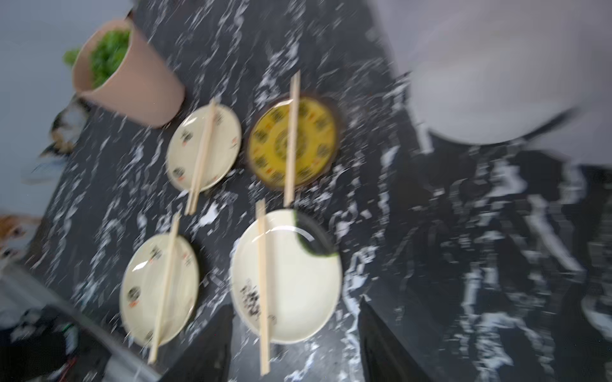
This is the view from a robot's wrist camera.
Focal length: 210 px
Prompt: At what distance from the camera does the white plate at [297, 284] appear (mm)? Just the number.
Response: 273

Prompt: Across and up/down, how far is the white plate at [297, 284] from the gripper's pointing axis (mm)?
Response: left 1, down 131

